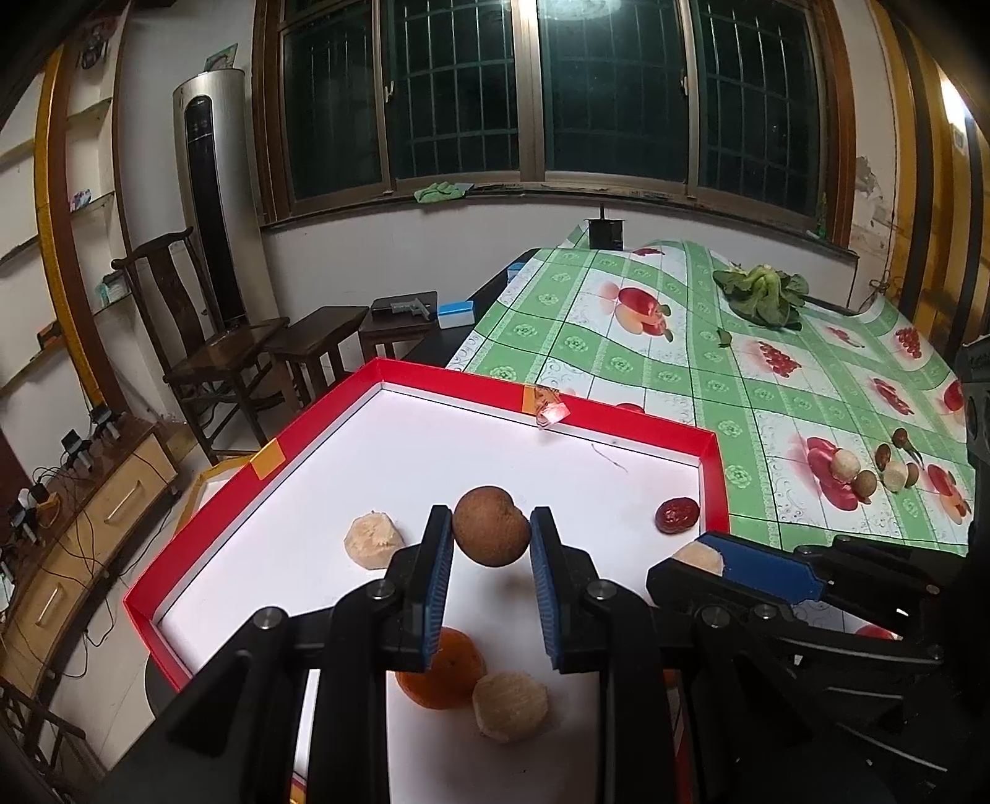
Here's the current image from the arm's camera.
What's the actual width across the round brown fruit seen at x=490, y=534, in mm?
22 millimeters
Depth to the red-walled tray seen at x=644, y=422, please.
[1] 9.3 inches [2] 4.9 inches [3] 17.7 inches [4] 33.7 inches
[1]
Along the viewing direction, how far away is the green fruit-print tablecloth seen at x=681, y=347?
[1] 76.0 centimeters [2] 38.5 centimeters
[2]
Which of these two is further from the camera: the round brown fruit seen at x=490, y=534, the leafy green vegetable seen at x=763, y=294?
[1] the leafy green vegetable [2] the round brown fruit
[1]
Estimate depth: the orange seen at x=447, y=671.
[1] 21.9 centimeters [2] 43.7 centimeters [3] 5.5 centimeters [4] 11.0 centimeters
[4]
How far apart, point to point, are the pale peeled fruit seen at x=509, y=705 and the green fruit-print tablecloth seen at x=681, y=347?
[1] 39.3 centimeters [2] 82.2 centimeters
[1]
